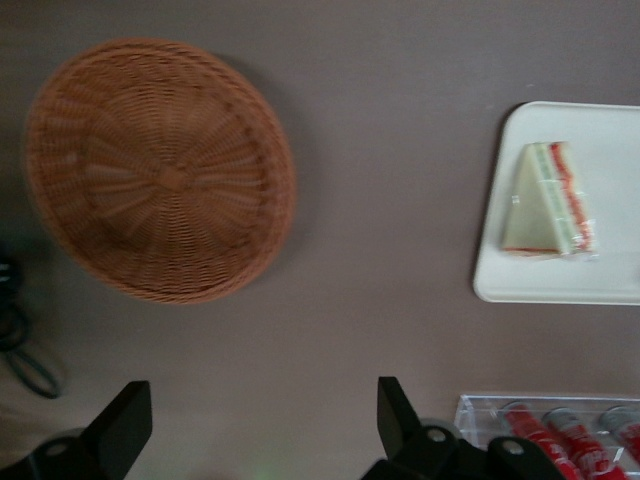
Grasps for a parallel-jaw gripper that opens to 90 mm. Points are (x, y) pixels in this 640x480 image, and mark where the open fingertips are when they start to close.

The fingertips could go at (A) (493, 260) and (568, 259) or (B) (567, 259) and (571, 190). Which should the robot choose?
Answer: B

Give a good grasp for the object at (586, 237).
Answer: [[565, 259], [587, 198]]

